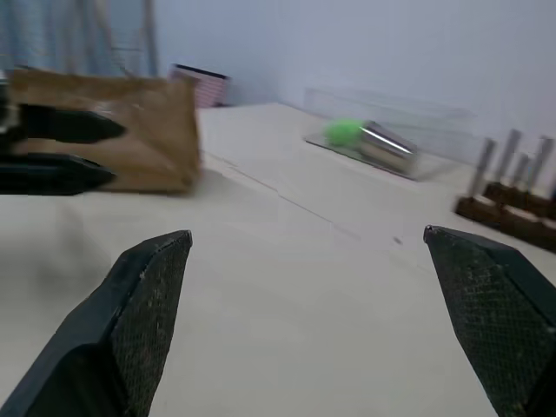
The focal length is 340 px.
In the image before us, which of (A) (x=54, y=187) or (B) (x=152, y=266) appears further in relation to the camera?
(A) (x=54, y=187)

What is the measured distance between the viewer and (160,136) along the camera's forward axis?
1.269ft

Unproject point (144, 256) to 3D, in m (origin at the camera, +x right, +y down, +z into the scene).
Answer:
(-0.028, 0.011, 0.075)

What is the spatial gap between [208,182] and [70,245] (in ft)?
0.59

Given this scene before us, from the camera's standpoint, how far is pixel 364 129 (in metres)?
0.56

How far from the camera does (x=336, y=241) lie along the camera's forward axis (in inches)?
12.95

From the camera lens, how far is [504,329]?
0.07 meters

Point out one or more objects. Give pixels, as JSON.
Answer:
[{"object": "bag", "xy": [130, 130]}]

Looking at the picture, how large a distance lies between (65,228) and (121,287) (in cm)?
28.7

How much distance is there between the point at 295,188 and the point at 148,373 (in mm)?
370

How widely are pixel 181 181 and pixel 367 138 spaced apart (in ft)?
1.03

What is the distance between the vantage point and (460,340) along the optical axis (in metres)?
0.08

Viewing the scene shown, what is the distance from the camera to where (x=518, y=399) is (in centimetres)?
6.5

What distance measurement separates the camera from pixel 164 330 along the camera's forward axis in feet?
0.26

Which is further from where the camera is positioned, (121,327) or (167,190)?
(167,190)

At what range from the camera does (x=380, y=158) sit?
1.771 ft

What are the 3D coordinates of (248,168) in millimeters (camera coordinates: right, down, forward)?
(-35, -57, 480)

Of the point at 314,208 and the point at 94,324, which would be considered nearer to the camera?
the point at 94,324
